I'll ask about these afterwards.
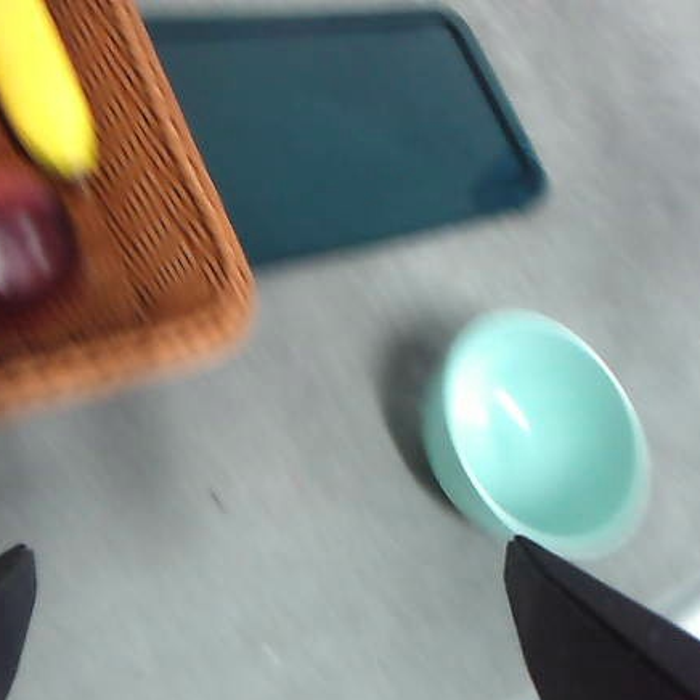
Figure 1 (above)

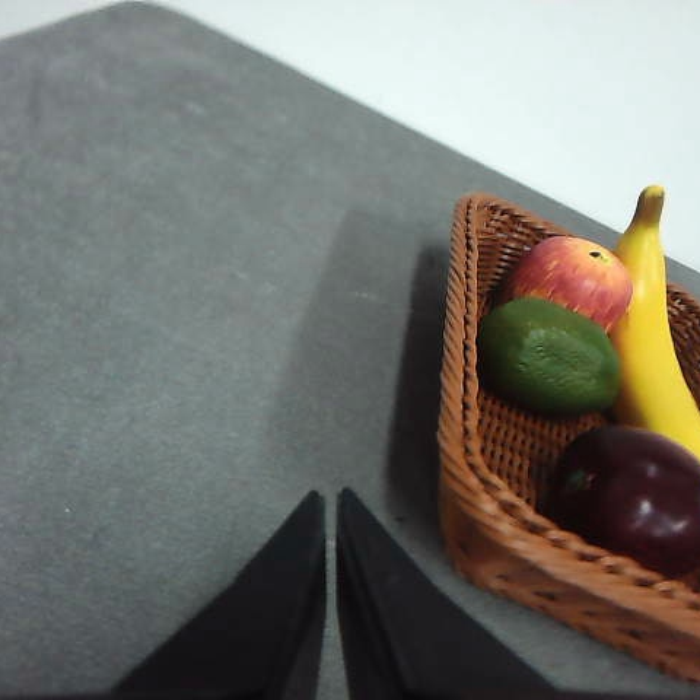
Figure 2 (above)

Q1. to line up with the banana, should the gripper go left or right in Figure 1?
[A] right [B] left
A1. [B]

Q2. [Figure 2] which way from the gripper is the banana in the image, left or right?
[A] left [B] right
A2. [B]

